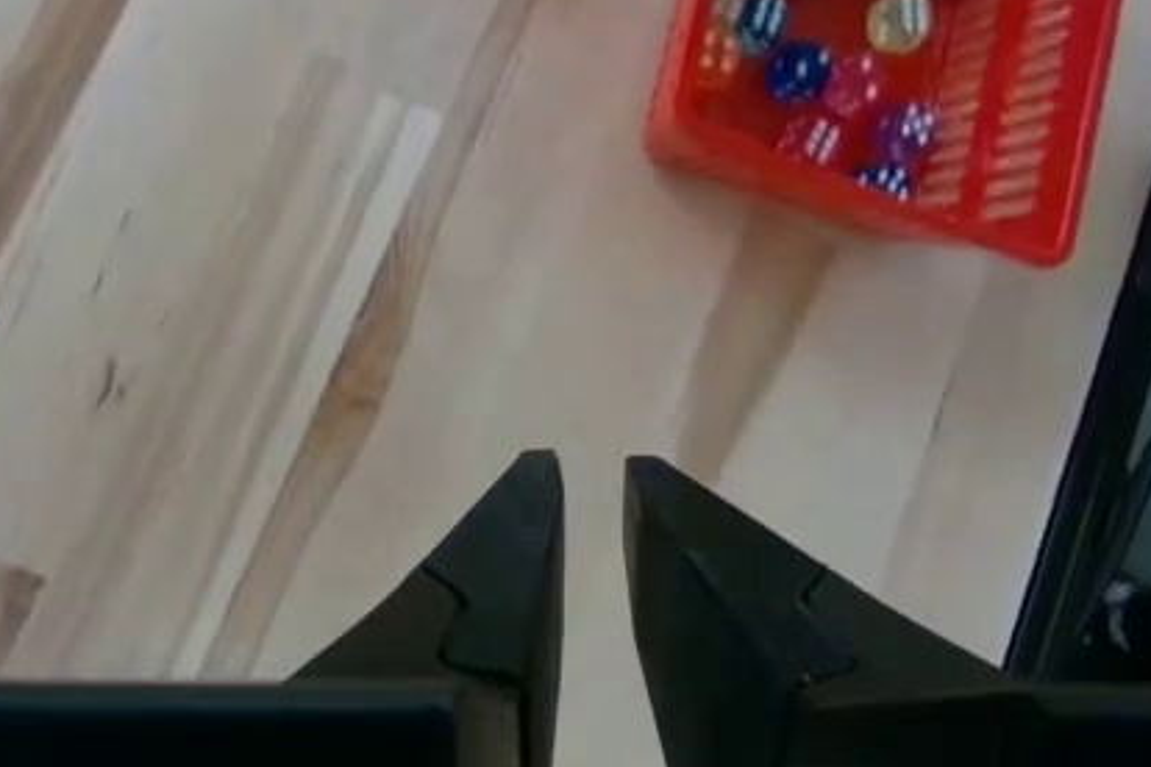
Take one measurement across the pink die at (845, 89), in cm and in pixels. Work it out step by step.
Actual size ≈ 1.8 cm
Edge pixels: (824, 100), (883, 71)
Size in the image = √((883 - 824)² + (100 - 71)²) = 66 px
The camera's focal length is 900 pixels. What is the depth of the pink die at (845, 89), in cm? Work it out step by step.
Distance from the camera = focal length · actual size / size in the image = 900 · 1.8 / 66 = 24.5 cm
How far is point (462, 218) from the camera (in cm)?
25.3
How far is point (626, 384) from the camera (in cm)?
26.1
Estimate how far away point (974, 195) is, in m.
0.257
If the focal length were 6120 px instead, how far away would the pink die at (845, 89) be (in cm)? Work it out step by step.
Distance from the camera = focal length · actual size / size in the image = 6120 · 1.8 / 66 = 166.9 cm
